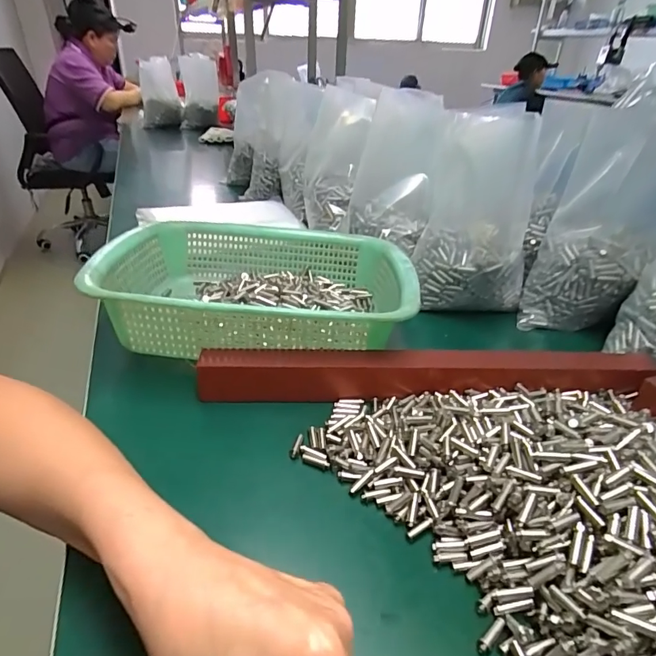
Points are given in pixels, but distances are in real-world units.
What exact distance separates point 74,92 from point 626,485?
2.49 metres

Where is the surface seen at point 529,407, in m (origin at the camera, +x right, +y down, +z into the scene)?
(0.149, 0.059, 0.330)

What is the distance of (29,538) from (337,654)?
409mm

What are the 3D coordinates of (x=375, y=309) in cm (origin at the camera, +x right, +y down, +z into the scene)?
(5.9, -2.3, 55.3)

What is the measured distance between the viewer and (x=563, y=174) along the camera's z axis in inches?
20.94

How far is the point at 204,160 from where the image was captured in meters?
1.52

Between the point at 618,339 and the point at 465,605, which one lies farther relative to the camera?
the point at 618,339

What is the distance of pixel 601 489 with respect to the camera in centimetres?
25.5

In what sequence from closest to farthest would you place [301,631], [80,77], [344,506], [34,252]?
1. [301,631]
2. [344,506]
3. [80,77]
4. [34,252]

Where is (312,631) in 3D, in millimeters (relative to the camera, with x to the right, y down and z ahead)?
(-6, 113, 166)

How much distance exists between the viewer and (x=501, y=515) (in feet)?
0.88

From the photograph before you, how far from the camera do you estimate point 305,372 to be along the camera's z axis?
368 mm

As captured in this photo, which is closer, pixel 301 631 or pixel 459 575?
pixel 301 631

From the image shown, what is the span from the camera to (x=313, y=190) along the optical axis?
2.302 feet

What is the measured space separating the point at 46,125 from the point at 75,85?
22.5 cm

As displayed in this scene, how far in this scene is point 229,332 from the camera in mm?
377

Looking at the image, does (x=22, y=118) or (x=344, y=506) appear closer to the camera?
(x=344, y=506)

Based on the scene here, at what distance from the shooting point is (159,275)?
20.02 inches

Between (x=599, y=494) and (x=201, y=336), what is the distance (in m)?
0.30

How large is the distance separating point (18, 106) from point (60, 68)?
0.25m

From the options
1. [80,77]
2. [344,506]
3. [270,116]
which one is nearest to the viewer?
[344,506]

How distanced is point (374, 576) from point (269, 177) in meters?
0.77

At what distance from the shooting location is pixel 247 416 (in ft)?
1.21
